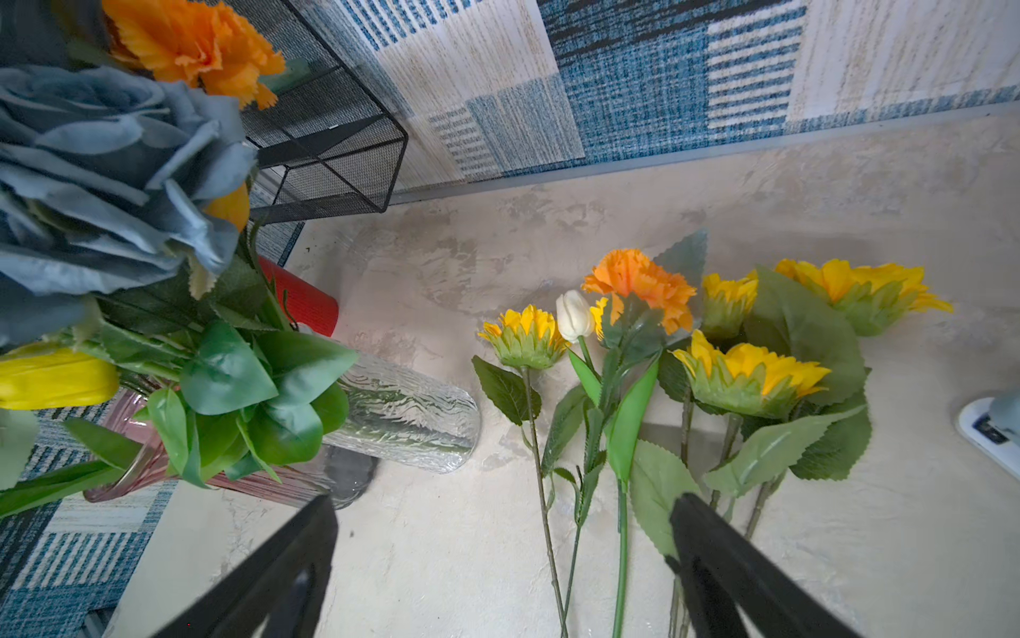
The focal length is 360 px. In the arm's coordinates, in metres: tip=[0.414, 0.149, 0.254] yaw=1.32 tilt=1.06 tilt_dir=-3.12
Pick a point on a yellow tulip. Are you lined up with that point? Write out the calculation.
Yellow tulip: pixel (86, 373)
Where the gripper would land if it went straight down: (641, 537)
Error right in the picture ≈ -0.221 m
Error up in the picture ≈ 0.063 m
Picture right, in the arm's axes = (cos(yaw), sin(yaw)) = (cos(1.32), sin(1.32)) = (0.248, 0.969)
Picture up, in the arm's axes = (-sin(yaw), cos(yaw)) = (-0.969, 0.248)
Move = error right * picture right + error up * picture up = -0.221 * (0.248, 0.969) + 0.063 * (-0.969, 0.248) = (-0.116, -0.199) m
Target = tip + move = (0.414, 0.149) + (-0.116, -0.199) = (0.298, -0.050) m
Length of the move = sqrt((-0.116)^2 + (-0.199)^2) = 0.230 m
Lined up (within 0.02 m)? 0.230 >= 0.02, so no
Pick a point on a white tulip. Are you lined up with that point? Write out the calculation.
White tulip: pixel (575, 320)
Where the gripper would land if it went straight down: (641, 537)
Error right in the picture ≈ -0.020 m
Error up in the picture ≈ 0.158 m
Picture right, in the arm's axes = (cos(yaw), sin(yaw)) = (cos(1.32), sin(1.32)) = (0.248, 0.969)
Picture up, in the arm's axes = (-sin(yaw), cos(yaw)) = (-0.969, 0.248)
Move = error right * picture right + error up * picture up = -0.020 * (0.248, 0.969) + 0.158 * (-0.969, 0.248) = (-0.158, 0.020) m
Target = tip + move = (0.414, 0.149) + (-0.158, 0.020) = (0.256, 0.169) m
Length of the move = sqrt((-0.158)^2 + 0.020^2) = 0.159 m
Lined up (within 0.02 m)? 0.159 >= 0.02, so no
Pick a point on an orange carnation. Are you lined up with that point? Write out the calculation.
Orange carnation: pixel (625, 275)
Where the gripper would land if it went straight down: (641, 537)
Error right in the picture ≈ 0.032 m (measured in the arm's xy plane; from this camera angle, the point appears left of the landing spot)
Error up in the picture ≈ 0.148 m
Picture right, in the arm's axes = (cos(yaw), sin(yaw)) = (cos(1.32), sin(1.32)) = (0.248, 0.969)
Picture up, in the arm's axes = (-sin(yaw), cos(yaw)) = (-0.969, 0.248)
Move = error right * picture right + error up * picture up = 0.032 * (0.248, 0.969) + 0.148 * (-0.969, 0.248) = (-0.135, 0.068) m
Target = tip + move = (0.414, 0.149) + (-0.135, 0.068) = (0.279, 0.217) m
Length of the move = sqrt((-0.135)^2 + 0.068^2) = 0.151 m
Lined up (within 0.02 m)? 0.151 >= 0.02, so no
